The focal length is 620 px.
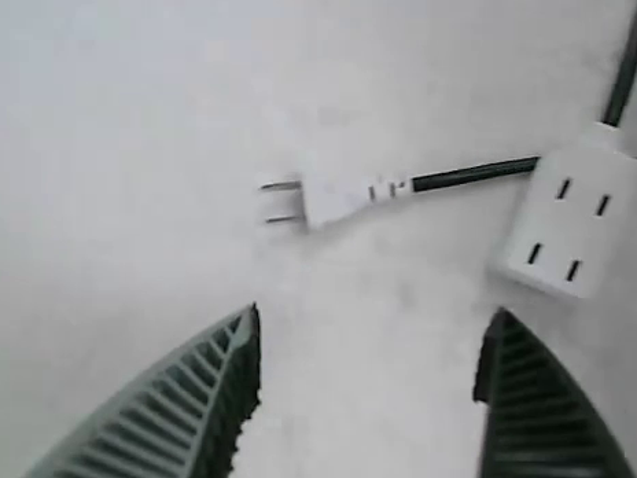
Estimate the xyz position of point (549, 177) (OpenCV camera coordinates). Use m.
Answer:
(0.079, -0.021, 0.215)

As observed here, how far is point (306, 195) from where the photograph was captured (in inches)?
8.99

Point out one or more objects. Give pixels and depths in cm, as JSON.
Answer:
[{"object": "white outlet block", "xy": [563, 228], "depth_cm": 21.3}, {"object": "loose white two-prong plug", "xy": [316, 199], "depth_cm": 22.7}]

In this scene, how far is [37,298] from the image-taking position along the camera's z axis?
0.809 feet

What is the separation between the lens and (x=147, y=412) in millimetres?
96

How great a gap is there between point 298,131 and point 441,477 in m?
0.13

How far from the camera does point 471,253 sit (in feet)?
0.71

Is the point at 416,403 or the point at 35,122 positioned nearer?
the point at 416,403

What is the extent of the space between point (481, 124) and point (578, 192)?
0.131 ft

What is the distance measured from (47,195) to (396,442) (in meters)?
0.17

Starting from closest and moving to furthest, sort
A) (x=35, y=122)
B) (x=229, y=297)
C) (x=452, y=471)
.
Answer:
(x=452, y=471)
(x=229, y=297)
(x=35, y=122)

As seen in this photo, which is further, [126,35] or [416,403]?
[126,35]

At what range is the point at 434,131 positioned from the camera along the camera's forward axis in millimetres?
224

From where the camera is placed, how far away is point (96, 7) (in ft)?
0.84

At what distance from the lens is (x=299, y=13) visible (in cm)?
23.8

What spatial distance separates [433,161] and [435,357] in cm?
6.9

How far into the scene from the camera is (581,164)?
21.4 cm

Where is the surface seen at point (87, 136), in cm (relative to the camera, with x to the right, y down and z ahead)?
(-9.5, -4.2, 25.0)
